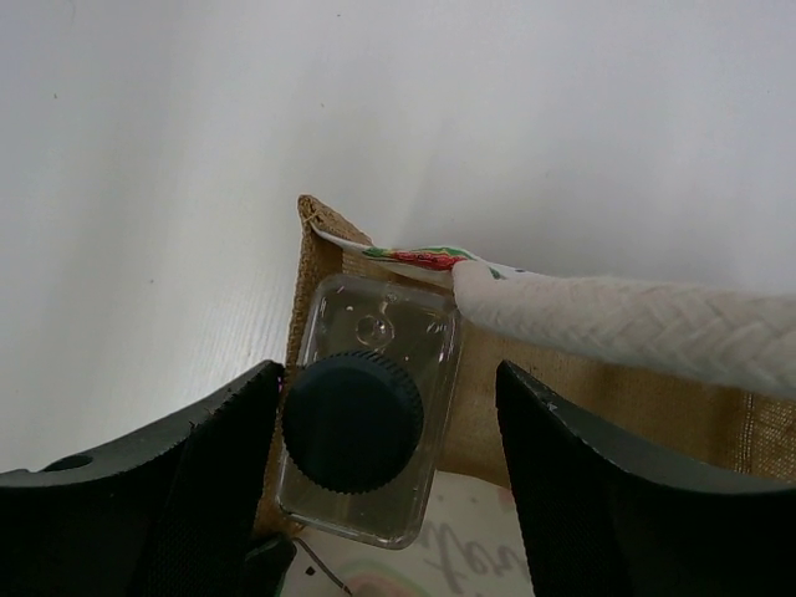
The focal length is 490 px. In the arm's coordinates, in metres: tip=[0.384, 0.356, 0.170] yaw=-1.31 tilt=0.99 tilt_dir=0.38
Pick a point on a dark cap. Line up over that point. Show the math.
Dark cap: pixel (355, 421)
Where the gripper would land: (385, 368)
Gap right in the picture ≈ -0.002 m
Gap up in the picture ≈ -0.012 m
Picture right, in the arm's axes = (cos(yaw), sin(yaw)) = (cos(-1.31), sin(-1.31)) = (0.258, -0.966)
Picture up, in the arm's axes = (-sin(yaw), cos(yaw)) = (0.966, 0.258)
Move = gap right * picture right + gap up * picture up = -0.002 * (0.258, -0.966) + (-0.012) * (0.966, 0.258) = (-0.012, -0.001) m
Target = tip + move = (0.384, 0.356) + (-0.012, -0.001) = (0.372, 0.355) m
Distance to move = sqrt((-0.012)^2 + (-0.001)^2) = 0.012 m
Lined up already (within 0.02 m)? 0.012 < 0.02, so yes
